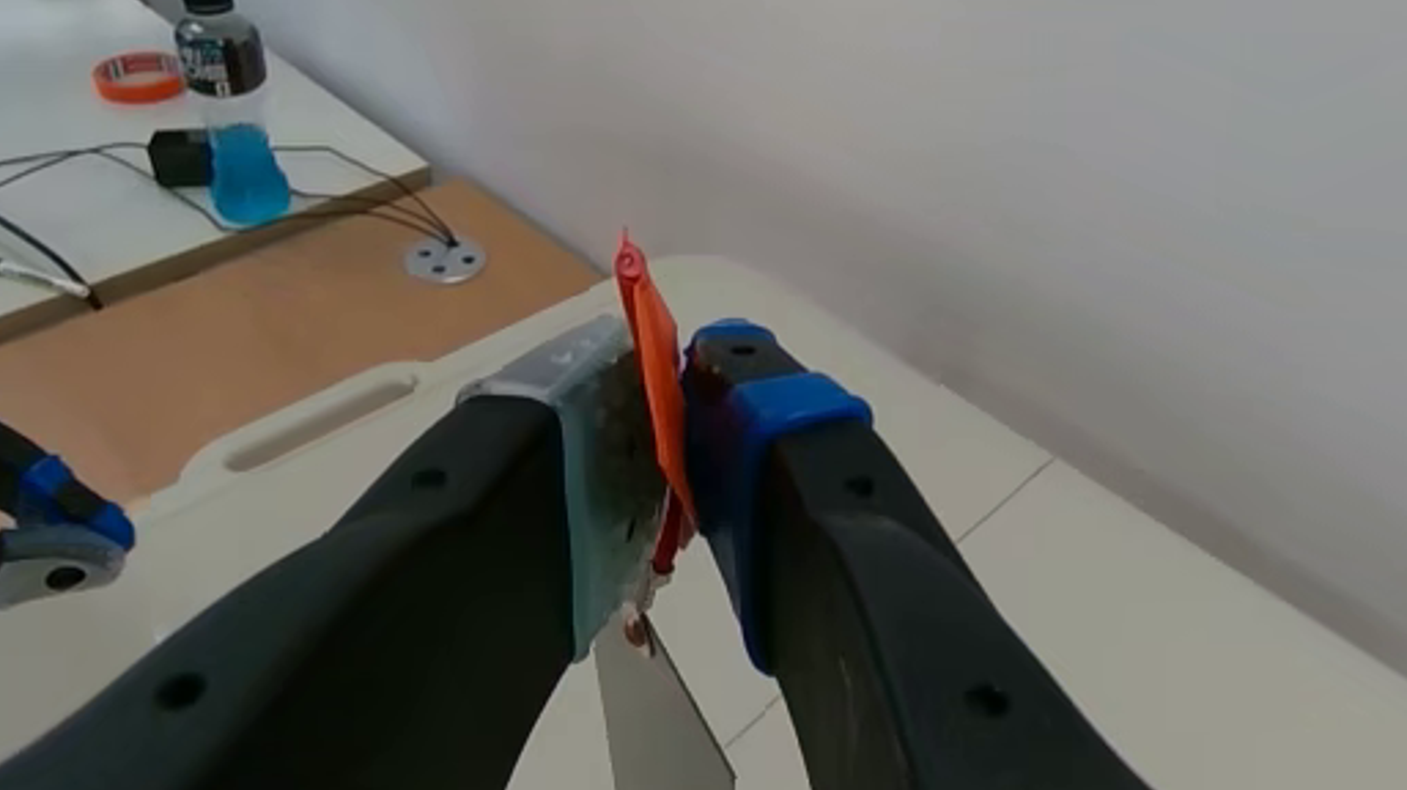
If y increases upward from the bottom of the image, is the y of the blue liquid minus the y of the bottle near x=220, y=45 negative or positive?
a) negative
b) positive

a

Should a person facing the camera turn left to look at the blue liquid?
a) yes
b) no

b

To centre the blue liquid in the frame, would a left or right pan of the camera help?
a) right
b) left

b

